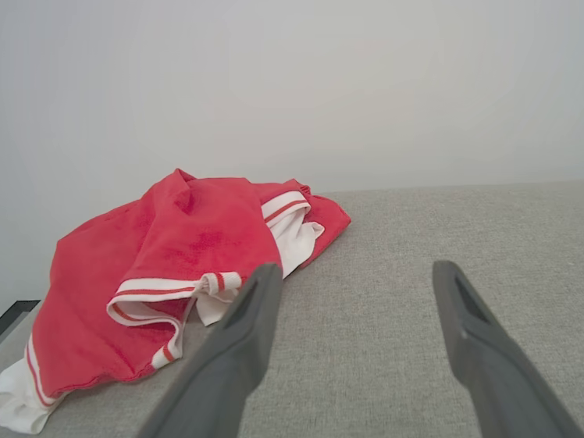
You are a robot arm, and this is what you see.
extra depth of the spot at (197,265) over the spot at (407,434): 7.8 centimeters
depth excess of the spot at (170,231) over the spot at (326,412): 6.5 centimeters
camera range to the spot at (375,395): 21.5 centimeters
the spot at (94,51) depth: 55.5 centimeters
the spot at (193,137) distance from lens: 62.6 centimeters
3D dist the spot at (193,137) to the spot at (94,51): 16.6 centimeters
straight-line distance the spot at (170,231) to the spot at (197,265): 3.1 centimeters
